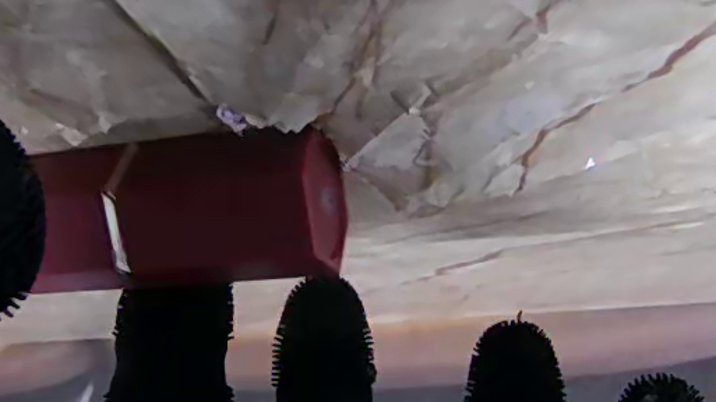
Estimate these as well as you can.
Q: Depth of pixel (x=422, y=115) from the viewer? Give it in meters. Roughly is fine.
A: 0.11 meters
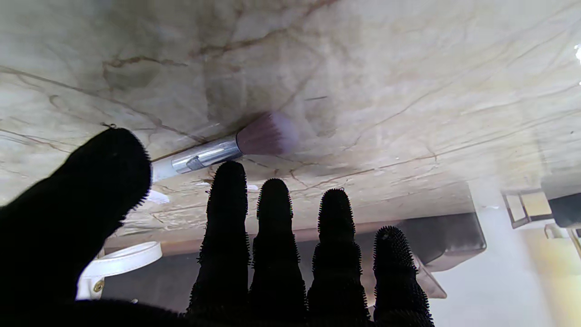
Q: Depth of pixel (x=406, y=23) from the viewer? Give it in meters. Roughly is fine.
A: 0.07 meters
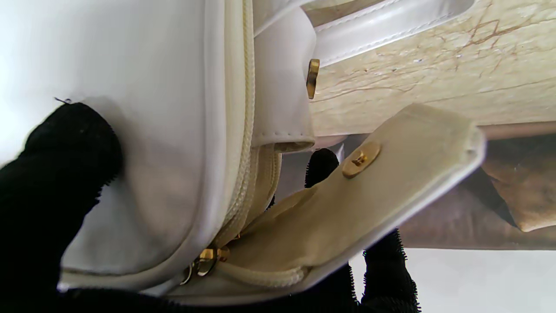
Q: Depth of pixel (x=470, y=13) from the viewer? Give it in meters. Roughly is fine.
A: 0.14 meters
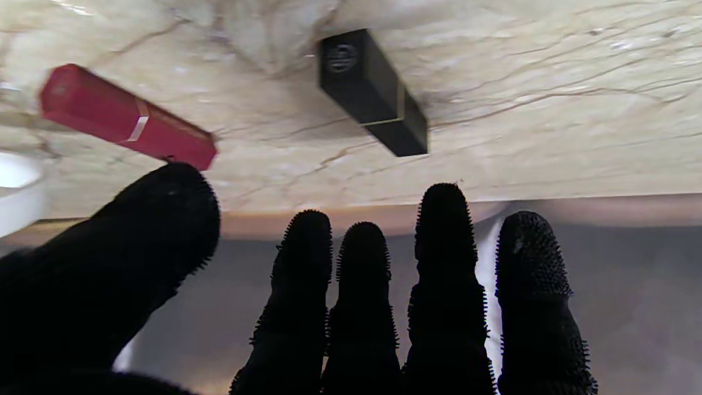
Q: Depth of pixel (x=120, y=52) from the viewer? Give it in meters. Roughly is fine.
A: 0.15 meters
